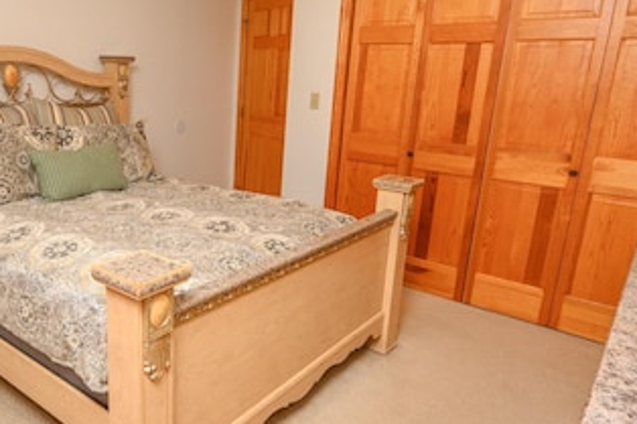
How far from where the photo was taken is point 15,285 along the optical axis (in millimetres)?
1657

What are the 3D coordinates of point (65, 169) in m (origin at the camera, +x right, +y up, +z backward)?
(-1.31, 0.22, -2.46)

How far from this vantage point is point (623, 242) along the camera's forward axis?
3.16 metres

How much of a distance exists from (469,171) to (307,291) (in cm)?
171

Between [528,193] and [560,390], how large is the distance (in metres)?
1.08

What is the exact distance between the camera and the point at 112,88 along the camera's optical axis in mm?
3373

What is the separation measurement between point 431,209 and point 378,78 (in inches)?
35.4

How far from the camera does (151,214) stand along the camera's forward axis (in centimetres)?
234

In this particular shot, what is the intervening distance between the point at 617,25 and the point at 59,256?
112 inches

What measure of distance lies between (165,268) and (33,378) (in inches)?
37.6

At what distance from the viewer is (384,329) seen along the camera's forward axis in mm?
2751

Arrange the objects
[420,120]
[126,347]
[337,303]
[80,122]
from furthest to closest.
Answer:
[420,120]
[80,122]
[337,303]
[126,347]

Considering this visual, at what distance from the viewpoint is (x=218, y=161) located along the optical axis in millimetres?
4745

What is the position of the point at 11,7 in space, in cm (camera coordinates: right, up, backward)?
(-185, 124, -277)

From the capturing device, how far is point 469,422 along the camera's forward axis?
7.78 ft

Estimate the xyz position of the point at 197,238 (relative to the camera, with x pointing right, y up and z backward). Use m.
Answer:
(-0.49, -0.11, -2.03)

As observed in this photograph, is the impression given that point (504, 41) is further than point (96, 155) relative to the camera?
Yes

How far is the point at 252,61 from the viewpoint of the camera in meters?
4.64

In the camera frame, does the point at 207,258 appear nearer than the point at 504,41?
Yes

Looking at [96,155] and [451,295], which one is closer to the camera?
[96,155]

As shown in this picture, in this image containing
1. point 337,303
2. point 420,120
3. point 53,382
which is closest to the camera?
point 53,382

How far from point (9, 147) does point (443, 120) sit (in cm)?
250

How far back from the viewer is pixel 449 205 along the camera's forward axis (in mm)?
3493
